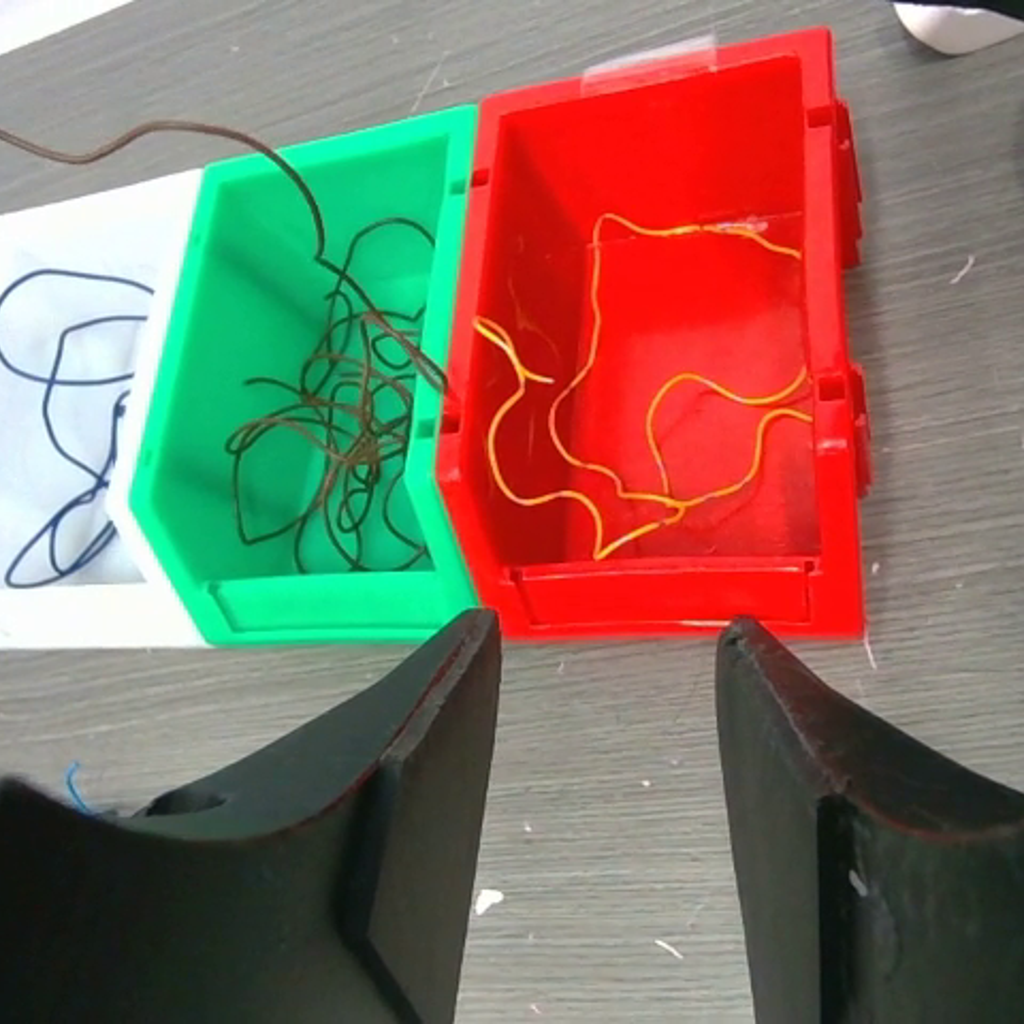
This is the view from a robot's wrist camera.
1. Keeping the red plastic bin at pixel (696, 144) where it is, which way must the green bin at pixel (382, 171) be moved to reach it, right or left?
right
2. Is the red plastic bin at pixel (696, 144) narrow enough for fingers limited to a 0.05 metres opening?
no
